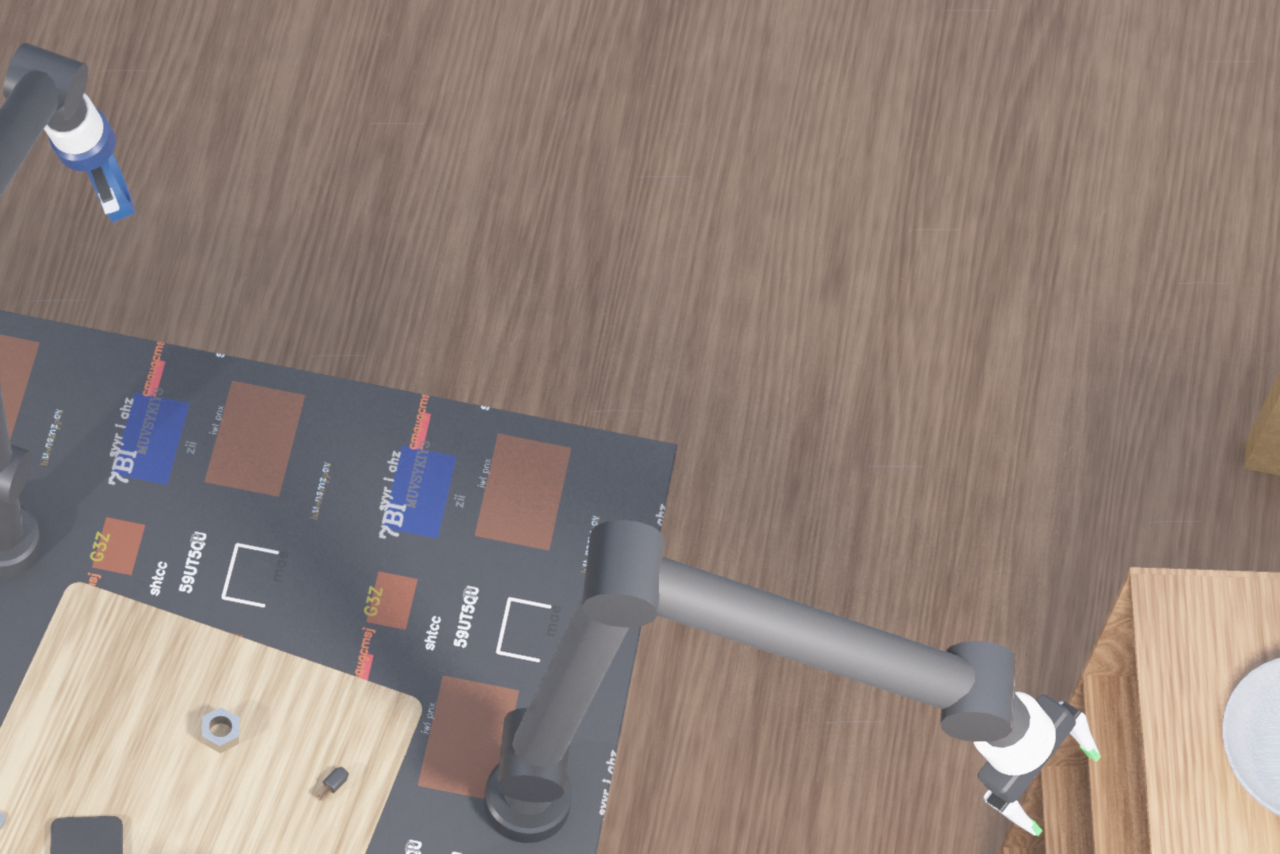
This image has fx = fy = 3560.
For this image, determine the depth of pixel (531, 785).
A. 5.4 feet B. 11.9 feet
B. 11.9 feet
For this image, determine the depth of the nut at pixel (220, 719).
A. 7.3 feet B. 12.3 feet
B. 12.3 feet
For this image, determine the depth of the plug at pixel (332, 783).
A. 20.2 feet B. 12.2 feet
B. 12.2 feet
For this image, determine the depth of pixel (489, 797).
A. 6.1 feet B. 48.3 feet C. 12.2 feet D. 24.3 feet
C. 12.2 feet
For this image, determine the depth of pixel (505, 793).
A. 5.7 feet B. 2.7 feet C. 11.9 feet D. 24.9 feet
C. 11.9 feet
